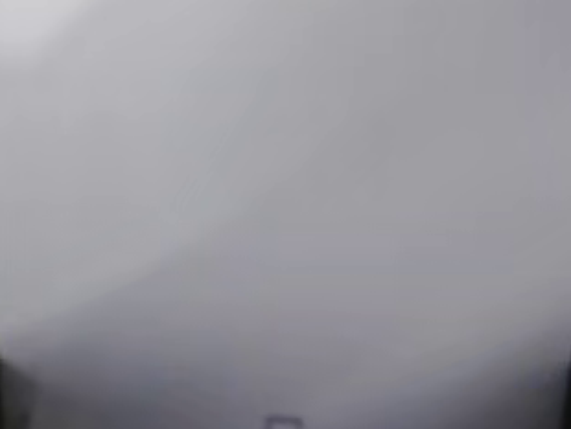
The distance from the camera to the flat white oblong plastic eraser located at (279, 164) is 8.7 centimeters.
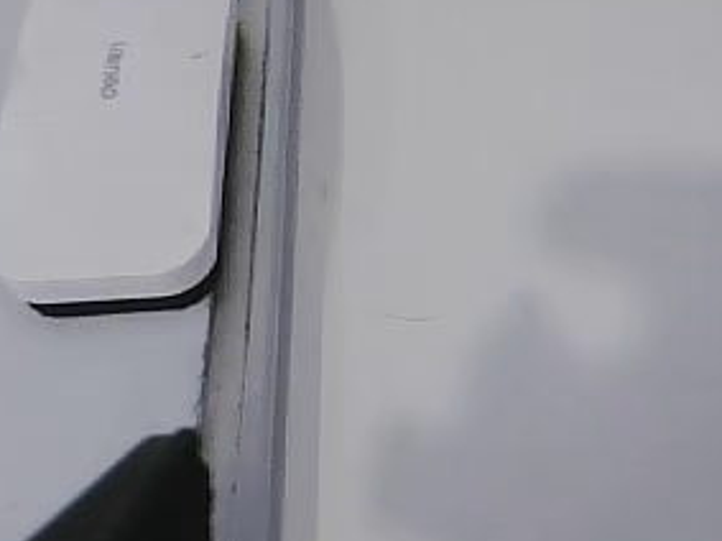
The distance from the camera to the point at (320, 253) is 38.2 centimeters.
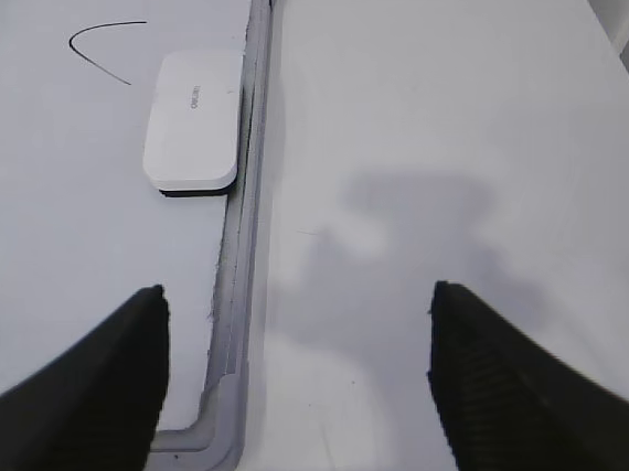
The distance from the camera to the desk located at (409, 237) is 36.2 centimeters.
